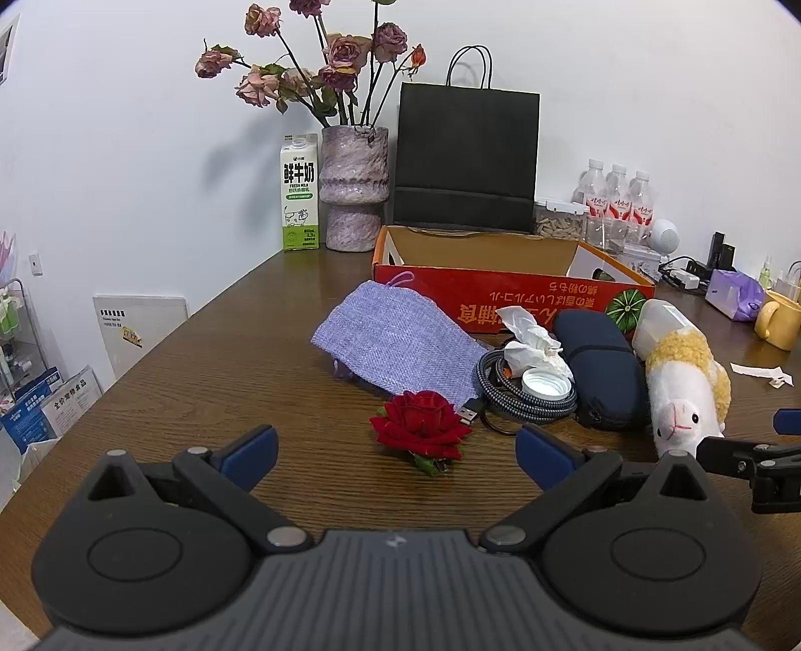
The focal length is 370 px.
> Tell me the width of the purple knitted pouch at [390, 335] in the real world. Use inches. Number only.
5.2
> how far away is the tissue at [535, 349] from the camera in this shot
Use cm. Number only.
29.3
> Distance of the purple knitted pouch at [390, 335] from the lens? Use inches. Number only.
12.1
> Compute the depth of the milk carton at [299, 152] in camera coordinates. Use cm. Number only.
63.7
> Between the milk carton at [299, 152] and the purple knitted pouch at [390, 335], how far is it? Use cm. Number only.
51.5
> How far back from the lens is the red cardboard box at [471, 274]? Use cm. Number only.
36.0
